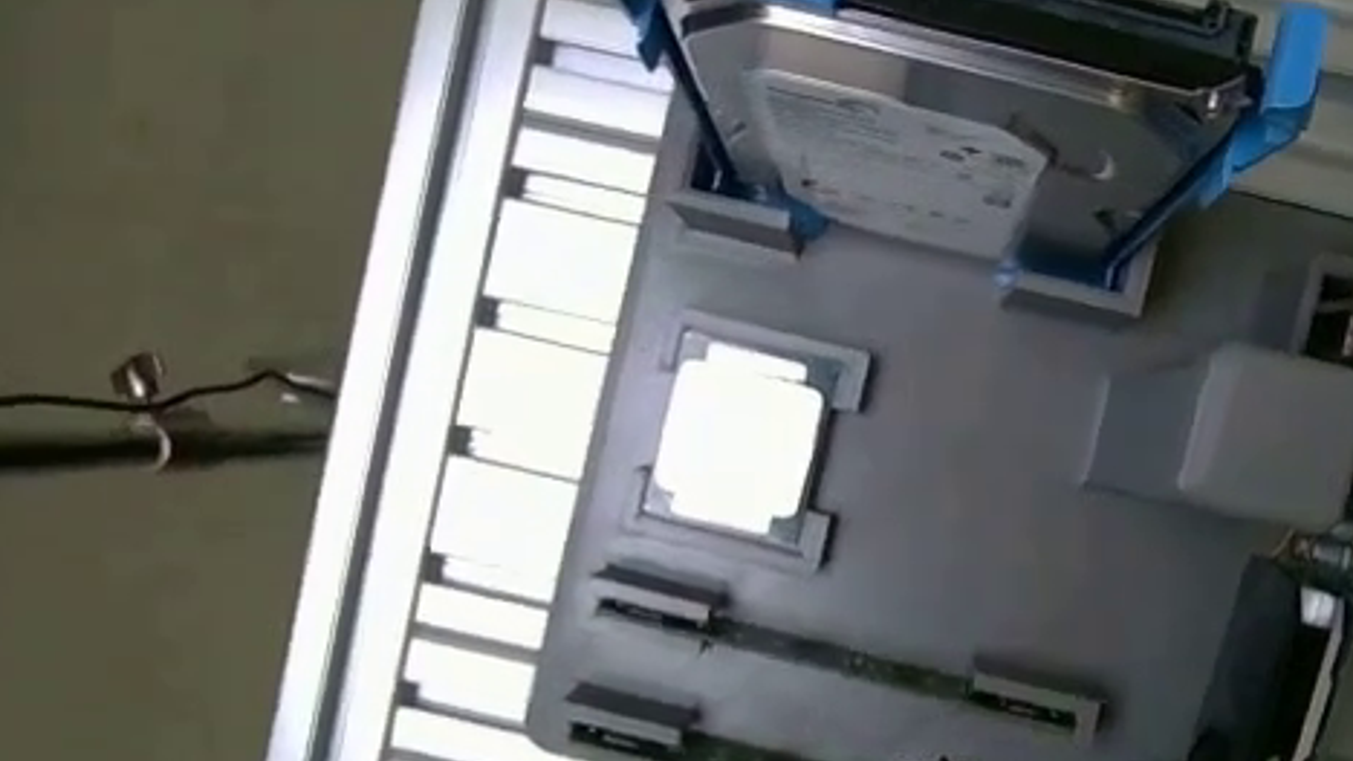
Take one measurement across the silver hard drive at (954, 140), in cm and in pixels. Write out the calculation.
True size: about 9.8 cm
Edges: (708, 104), (1183, 174)
Apparent size = sqrt((1183 - 708)^2 + (174 - 104)^2) = 480 px
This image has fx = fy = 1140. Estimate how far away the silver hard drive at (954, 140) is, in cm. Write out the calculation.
Distance = focal length * true size / apparent size = 1140 * 9.8 / 480 = 23.3 cm
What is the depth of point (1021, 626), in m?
0.332
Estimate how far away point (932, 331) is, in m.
0.331
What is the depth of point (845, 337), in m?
0.331
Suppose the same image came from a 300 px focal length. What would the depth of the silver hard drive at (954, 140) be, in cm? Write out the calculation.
Distance = focal length * true size / apparent size = 300 * 9.8 / 480 = 6.1 cm
